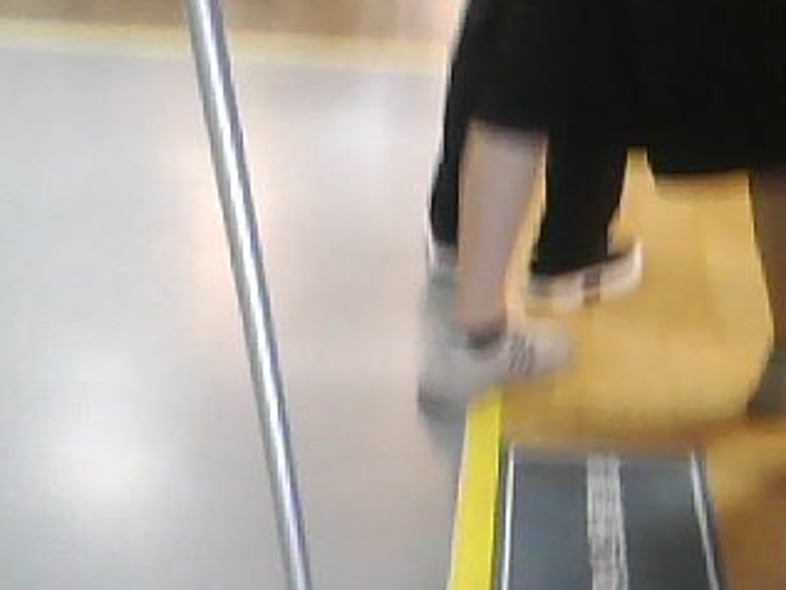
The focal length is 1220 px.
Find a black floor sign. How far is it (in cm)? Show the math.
Position in the image: (603, 539)
Edge pixels: (499, 543), (715, 550)
Apparent size = sqrt((715 - 499)^2 + (550 - 543)^2) = 216 px
True size ≈ 28.5 cm
Depth = focal length * true size / apparent size = 1220 * 28.5 / 216 = 161.0 cm
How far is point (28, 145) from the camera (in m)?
2.71
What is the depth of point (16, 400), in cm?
185.5
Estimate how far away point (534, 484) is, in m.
1.73
